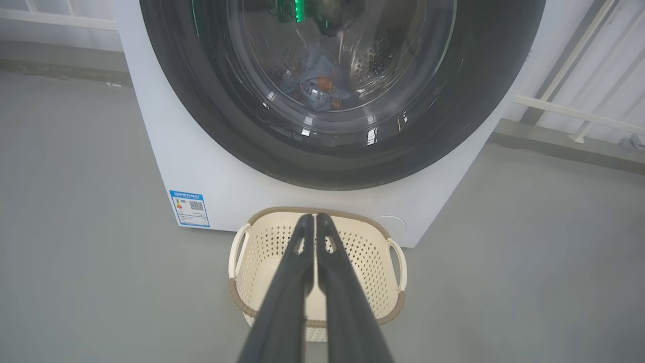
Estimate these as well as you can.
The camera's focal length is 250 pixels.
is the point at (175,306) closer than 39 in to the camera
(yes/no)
Yes.

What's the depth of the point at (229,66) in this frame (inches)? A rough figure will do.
13 in.

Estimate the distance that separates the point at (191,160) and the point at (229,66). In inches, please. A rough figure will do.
7 in.

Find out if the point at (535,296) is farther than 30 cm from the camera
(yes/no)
Yes.

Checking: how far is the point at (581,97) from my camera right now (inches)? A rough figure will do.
46 in.

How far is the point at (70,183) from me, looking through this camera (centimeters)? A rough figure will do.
61 cm.

